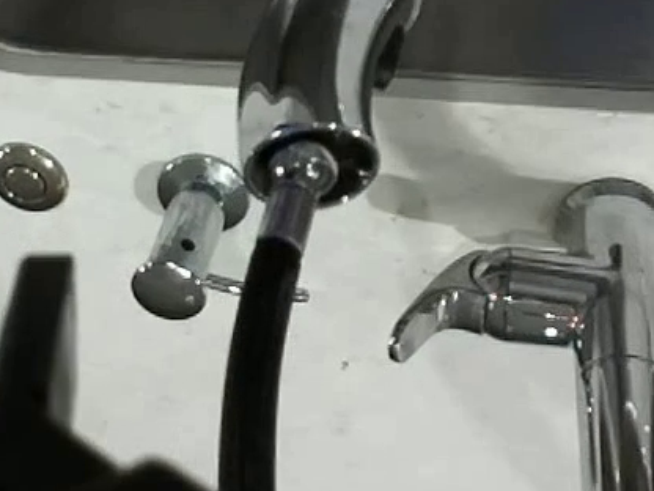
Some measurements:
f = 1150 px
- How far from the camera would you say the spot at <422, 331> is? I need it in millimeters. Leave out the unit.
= 524
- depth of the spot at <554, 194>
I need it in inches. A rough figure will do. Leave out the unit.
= 23
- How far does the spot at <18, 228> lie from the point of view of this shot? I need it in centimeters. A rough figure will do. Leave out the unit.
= 66
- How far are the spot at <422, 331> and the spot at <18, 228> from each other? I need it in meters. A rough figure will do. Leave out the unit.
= 0.26
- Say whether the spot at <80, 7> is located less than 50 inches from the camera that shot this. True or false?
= true
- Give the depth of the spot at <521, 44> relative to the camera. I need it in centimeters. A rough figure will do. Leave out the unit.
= 59
